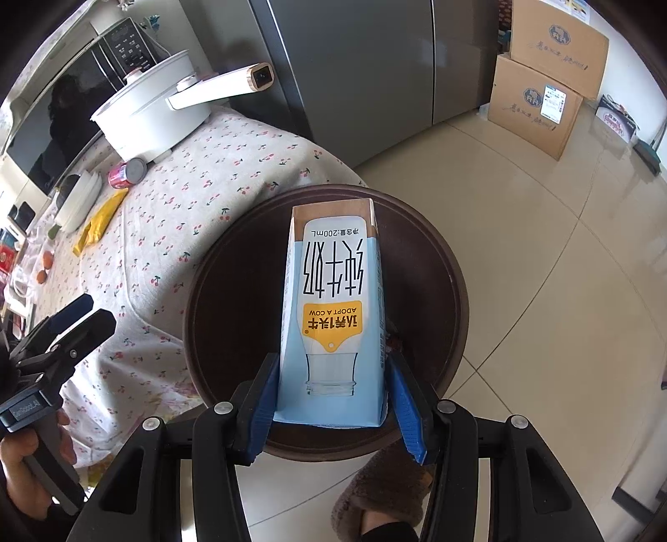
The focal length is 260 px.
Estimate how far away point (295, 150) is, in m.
0.252
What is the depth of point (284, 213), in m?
0.265
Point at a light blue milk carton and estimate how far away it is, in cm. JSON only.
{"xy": [332, 334], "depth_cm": 10.7}
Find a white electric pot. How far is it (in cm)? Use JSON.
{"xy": [144, 132], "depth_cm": 28.7}
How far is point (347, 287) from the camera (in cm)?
11.4
